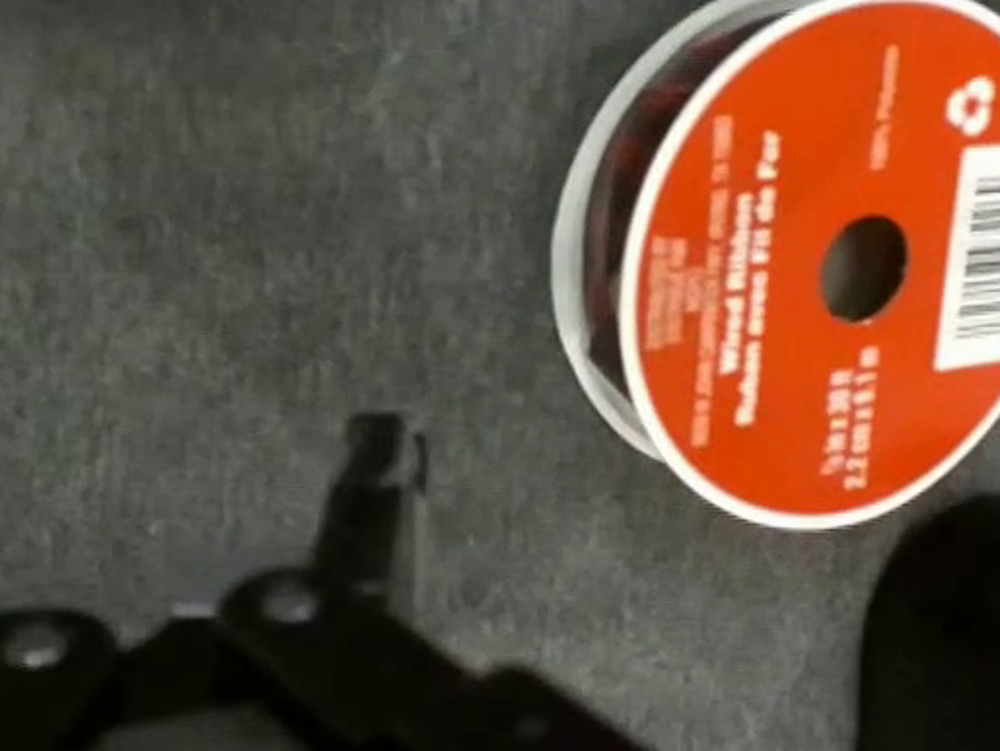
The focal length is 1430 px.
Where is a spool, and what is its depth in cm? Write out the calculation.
Location: (823, 201)
Endpoints: (656, 458), (985, 9)
Size in pixels = sqrt((985 - 656)^2 + (458 - 9)^2) = 557 px
True size ≈ 9.6 cm
Distance = focal length * true size / size in pixels = 1430 * 9.6 / 557 = 24.6 cm
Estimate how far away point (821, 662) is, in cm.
31.6
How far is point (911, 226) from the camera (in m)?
0.253
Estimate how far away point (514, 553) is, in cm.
27.1
